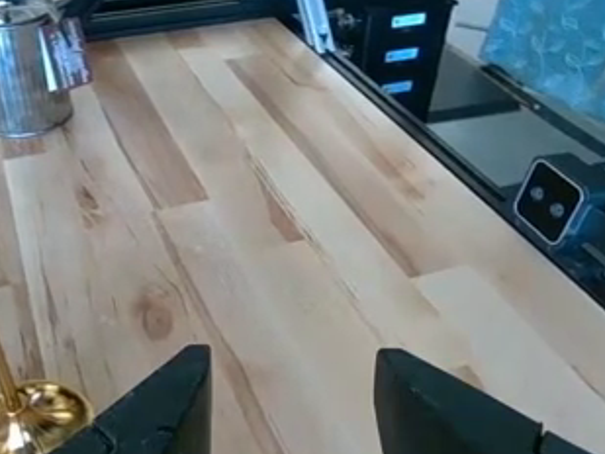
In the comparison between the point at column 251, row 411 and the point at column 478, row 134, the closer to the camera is the point at column 251, row 411.
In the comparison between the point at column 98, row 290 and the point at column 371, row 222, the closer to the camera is the point at column 98, row 290.
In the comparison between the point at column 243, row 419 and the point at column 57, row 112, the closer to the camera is the point at column 243, row 419.
